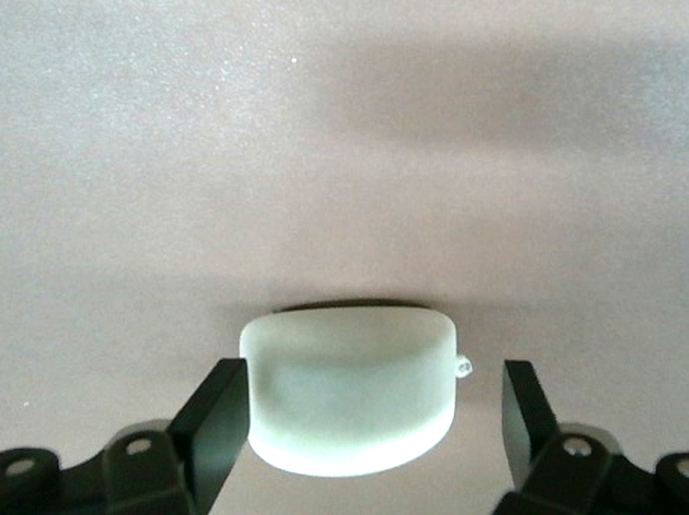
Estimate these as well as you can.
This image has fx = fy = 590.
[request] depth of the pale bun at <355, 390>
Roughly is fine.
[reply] 0.15 meters
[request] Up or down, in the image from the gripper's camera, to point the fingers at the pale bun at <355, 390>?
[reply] up
